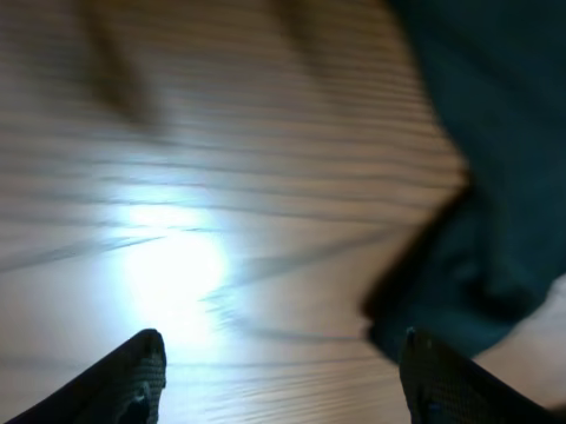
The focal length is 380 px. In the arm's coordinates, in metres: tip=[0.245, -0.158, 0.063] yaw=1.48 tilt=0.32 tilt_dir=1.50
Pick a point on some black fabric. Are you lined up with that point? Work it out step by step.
Black fabric: at (538, 65)
Where the gripper would land: (226, 218)
Offset right in the image: about 0.144 m
Offset up in the image: about 0.058 m
Image right, in the arm's axes = (cos(yaw), sin(yaw)) = (cos(1.48), sin(1.48)) = (0.091, 0.996)
Image up, in the arm's axes = (-sin(yaw), cos(yaw)) = (-0.996, 0.091)
Move = offset right * image right + offset up * image up = 0.144 * (0.091, 0.996) + 0.058 * (-0.996, 0.091) = (-0.045, 0.149) m
Target = tip + move = (0.245, -0.158) + (-0.045, 0.149) = (0.200, -0.009) m
Length of the move = sqrt((-0.045)^2 + 0.149^2) = 0.156 m
Lined up (within 0.02 m)? 0.156 >= 0.02, so no
